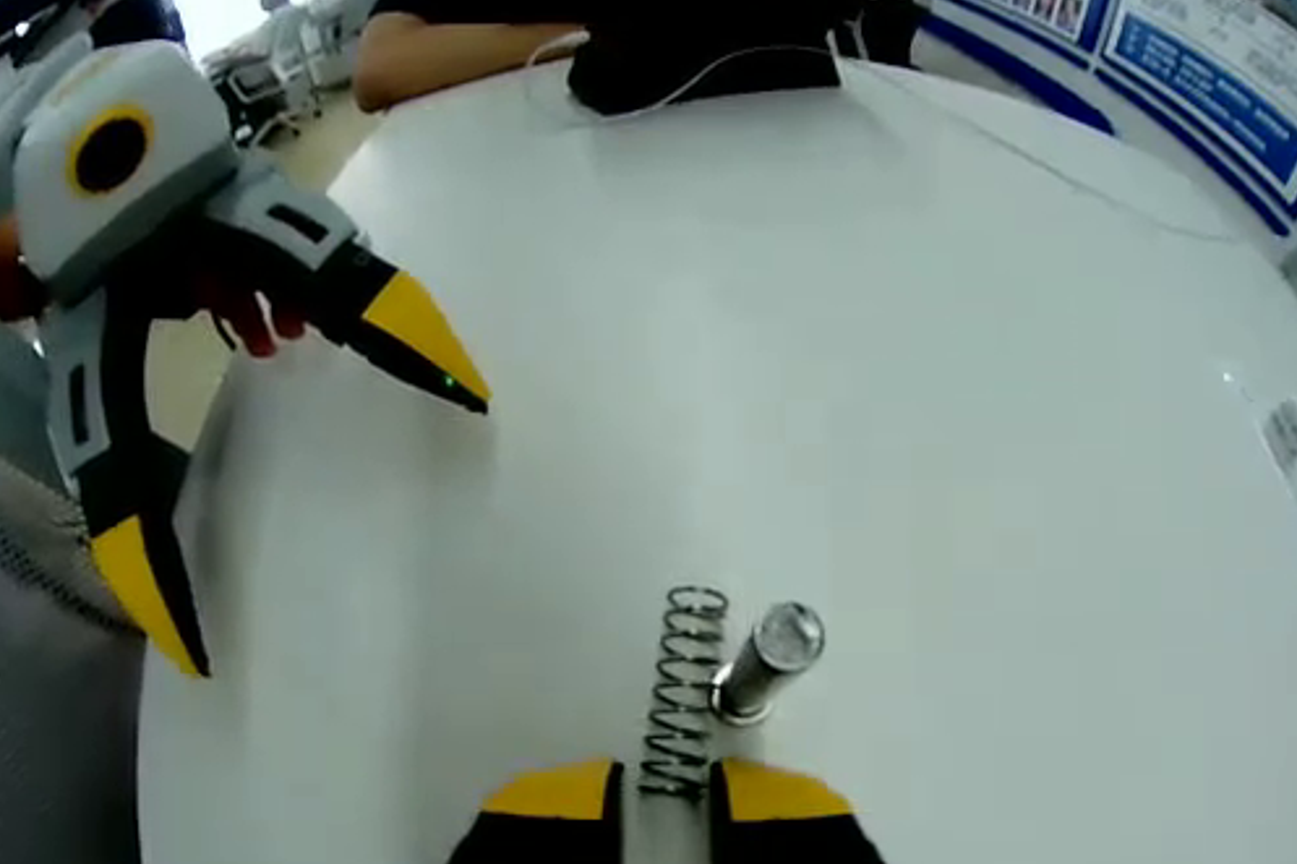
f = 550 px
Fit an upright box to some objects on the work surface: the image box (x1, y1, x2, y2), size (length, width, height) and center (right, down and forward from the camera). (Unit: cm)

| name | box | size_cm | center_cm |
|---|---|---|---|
| silver metal cylinder | [710, 603, 825, 728] | [1.2, 1.2, 6.0] | [2.1, 4.9, 10.0] |

